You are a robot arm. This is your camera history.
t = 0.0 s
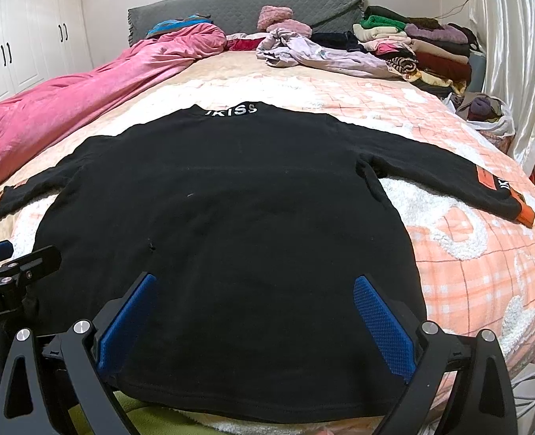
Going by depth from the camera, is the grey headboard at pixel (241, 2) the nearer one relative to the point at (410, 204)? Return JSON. {"value": false}
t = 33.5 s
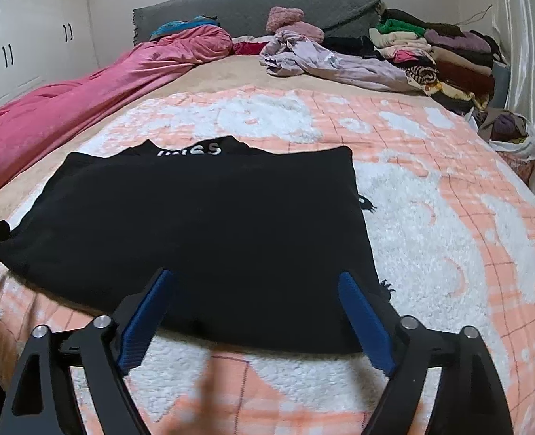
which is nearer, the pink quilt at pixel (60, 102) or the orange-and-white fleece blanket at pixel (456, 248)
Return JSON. {"value": "orange-and-white fleece blanket"}
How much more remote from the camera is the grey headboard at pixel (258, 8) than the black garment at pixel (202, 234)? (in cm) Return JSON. {"value_cm": 115.5}
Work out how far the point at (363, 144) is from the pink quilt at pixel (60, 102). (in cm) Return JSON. {"value_cm": 82.2}
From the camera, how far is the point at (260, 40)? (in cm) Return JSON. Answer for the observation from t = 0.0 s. {"value_cm": 138.3}
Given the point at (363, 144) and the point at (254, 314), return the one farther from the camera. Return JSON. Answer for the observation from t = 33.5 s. {"value": "point at (363, 144)"}
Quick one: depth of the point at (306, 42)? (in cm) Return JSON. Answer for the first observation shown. {"value_cm": 94.4}
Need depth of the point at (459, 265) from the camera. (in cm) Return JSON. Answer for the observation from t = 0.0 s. {"value_cm": 18.3}
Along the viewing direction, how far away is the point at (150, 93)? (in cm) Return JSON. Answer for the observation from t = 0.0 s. {"value_cm": 67.3}
